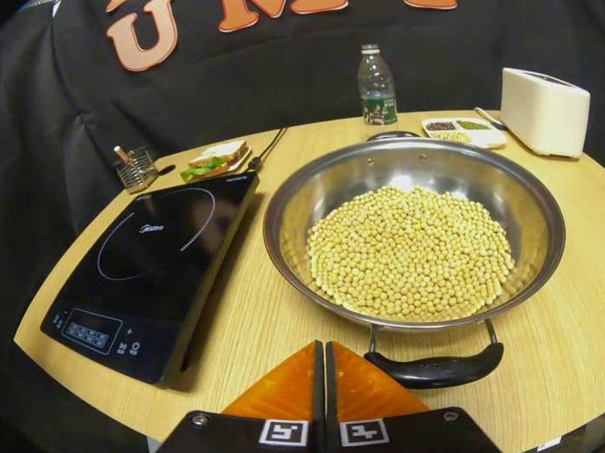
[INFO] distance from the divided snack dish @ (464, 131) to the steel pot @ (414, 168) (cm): 26
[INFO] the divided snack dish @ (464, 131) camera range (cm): 42
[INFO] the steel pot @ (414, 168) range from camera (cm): 28
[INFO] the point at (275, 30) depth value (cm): 53
